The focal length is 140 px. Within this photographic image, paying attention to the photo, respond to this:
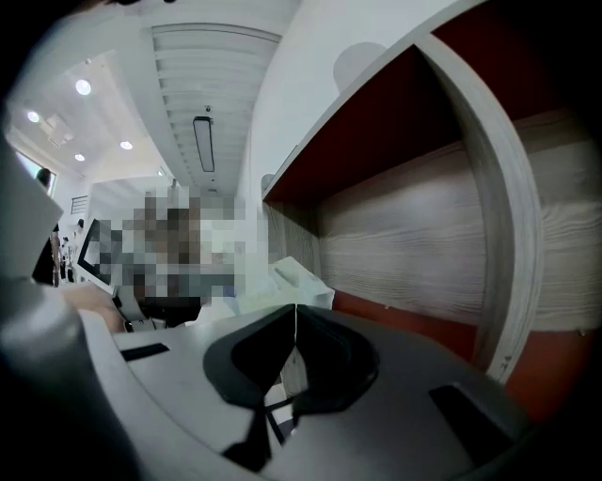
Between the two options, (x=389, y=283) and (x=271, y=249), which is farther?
(x=271, y=249)

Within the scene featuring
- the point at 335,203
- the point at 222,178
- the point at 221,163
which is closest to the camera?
the point at 335,203

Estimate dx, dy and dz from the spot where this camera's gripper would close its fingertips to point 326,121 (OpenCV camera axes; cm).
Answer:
(2.8, -14.7, -1.1)

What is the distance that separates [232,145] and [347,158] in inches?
106.44

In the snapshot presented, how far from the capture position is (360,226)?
234mm

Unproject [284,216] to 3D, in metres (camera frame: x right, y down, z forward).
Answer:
(-0.034, -0.047, 0.307)

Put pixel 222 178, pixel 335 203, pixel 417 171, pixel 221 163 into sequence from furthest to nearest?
1. pixel 222 178
2. pixel 221 163
3. pixel 335 203
4. pixel 417 171

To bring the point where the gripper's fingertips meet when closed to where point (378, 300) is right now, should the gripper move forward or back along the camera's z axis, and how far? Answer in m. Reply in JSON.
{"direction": "forward", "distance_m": 0.095}

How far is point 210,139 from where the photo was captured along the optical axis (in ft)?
4.650

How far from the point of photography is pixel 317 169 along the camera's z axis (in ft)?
0.584

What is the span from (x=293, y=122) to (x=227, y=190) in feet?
13.368

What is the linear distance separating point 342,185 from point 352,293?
0.203 meters

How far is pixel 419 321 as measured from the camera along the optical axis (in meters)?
0.129

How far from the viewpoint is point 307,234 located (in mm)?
330

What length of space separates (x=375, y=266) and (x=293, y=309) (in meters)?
0.166

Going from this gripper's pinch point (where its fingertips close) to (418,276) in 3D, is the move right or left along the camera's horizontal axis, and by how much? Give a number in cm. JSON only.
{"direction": "right", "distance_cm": 15.8}

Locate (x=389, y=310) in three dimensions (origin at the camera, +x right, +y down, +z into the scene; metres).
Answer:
(0.130, 0.106, 0.173)

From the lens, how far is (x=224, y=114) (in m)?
1.391

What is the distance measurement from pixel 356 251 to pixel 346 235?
0.037m

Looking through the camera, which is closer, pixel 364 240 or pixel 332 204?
pixel 364 240

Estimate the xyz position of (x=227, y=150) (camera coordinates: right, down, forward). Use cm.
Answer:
(-131.8, -157.5, 216.7)

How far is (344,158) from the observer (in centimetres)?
15.2

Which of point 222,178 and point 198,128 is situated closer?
point 198,128

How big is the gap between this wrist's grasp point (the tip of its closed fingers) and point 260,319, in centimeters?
3.2

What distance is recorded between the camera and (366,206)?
220 millimetres

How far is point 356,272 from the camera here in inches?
9.59

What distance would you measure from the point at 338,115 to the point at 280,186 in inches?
5.97
